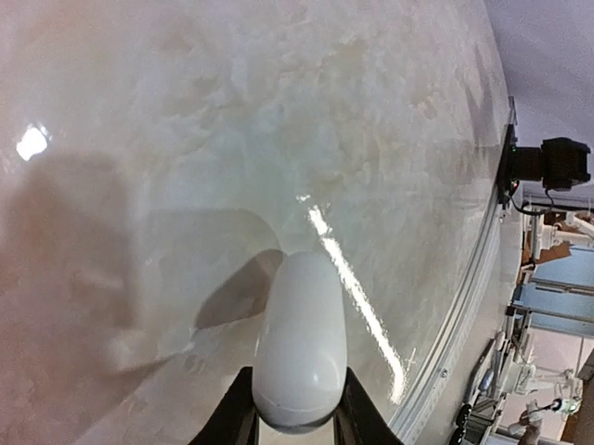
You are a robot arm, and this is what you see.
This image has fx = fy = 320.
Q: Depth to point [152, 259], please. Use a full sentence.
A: Point [152, 259] appears at a camera distance of 10 centimetres.
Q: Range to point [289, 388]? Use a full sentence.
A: Relative to the camera, point [289, 388] sits at a depth of 7 centimetres.
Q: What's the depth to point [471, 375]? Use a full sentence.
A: Seen from the camera, point [471, 375] lies at a depth of 47 centimetres.
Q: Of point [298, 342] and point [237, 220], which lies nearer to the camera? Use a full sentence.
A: Of point [298, 342] and point [237, 220], nearest the camera position is point [298, 342].
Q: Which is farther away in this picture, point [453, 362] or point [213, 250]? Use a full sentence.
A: From the camera's viewpoint, the farther of point [453, 362] and point [213, 250] is point [453, 362].
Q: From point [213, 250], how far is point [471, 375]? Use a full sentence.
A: The real-world distance between point [213, 250] and point [471, 375] is approximately 58 centimetres.
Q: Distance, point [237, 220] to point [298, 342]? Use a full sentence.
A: As the crow flies, point [237, 220] to point [298, 342] is 6 centimetres.
